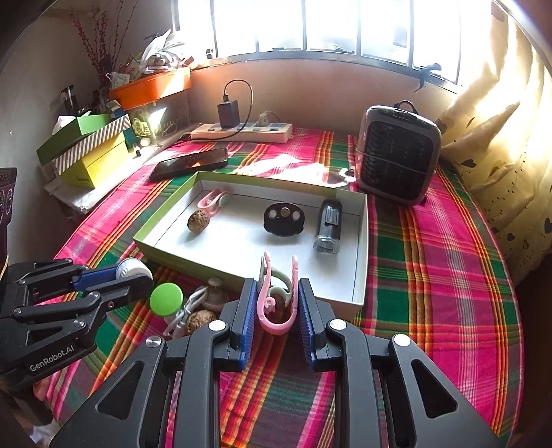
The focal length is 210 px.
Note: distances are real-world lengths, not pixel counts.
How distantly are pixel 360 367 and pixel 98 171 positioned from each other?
0.601m

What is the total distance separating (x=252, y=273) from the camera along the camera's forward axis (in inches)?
8.29

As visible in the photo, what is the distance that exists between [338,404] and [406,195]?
0.937 feet

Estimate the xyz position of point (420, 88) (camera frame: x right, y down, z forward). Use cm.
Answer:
(35.5, -34.6, 33.5)

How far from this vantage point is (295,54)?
0.410m

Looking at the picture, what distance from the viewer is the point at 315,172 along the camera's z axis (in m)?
0.341

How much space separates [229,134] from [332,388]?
506 mm

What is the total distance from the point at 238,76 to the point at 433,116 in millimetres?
549

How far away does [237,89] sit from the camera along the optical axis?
526 mm

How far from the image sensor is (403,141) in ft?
0.711

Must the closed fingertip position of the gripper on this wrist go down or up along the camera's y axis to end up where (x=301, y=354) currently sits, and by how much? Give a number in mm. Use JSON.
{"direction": "down", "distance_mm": 65}

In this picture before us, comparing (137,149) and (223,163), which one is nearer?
(223,163)

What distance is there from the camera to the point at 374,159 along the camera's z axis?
25.6 cm

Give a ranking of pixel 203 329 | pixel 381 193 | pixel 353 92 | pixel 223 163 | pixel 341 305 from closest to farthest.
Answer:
1. pixel 203 329
2. pixel 341 305
3. pixel 381 193
4. pixel 223 163
5. pixel 353 92

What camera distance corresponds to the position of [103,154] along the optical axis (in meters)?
0.378

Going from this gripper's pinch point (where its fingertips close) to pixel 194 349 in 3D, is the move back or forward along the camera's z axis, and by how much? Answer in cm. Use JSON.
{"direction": "back", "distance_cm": 6.6}

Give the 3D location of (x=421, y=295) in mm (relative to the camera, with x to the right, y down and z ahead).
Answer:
(154, 67, 177)

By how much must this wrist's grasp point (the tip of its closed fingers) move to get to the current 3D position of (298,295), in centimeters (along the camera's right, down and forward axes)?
(1.1, -0.2, -2.1)

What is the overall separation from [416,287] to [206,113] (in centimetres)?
73.2

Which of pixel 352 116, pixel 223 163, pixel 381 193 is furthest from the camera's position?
pixel 352 116

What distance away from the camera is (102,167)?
0.388 meters

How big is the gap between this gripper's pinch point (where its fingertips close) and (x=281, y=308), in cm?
1.9

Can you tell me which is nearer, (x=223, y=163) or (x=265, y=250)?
(x=265, y=250)

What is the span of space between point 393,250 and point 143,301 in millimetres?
288

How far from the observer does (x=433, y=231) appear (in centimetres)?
23.8

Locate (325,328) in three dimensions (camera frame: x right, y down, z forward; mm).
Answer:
(20, 39, 77)

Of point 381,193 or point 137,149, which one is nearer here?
point 381,193
